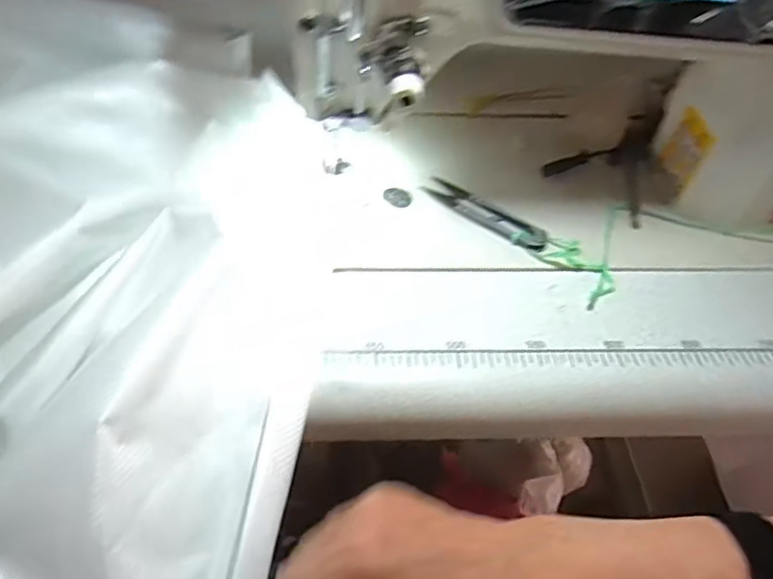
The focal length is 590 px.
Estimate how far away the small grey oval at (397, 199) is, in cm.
45.0
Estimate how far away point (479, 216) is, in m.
0.43
